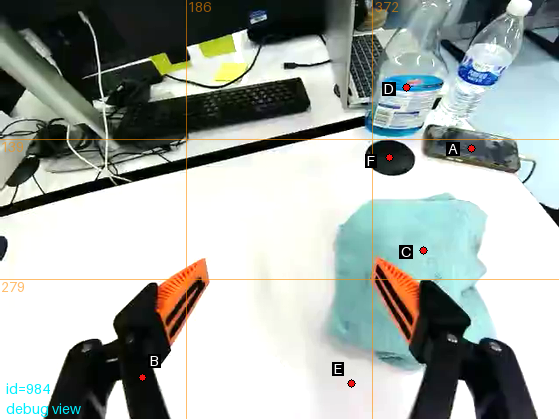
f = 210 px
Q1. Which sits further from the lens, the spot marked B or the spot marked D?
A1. The spot marked D.

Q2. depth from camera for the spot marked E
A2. 25.2 centimeters.

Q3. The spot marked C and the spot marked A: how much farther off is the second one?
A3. 10.6 centimeters.

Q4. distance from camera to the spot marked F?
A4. 40.3 centimeters.

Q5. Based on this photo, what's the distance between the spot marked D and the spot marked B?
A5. 45.5 centimeters.

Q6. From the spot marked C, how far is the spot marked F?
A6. 20.5 centimeters.

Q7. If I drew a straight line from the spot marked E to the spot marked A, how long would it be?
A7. 44.2 centimeters.

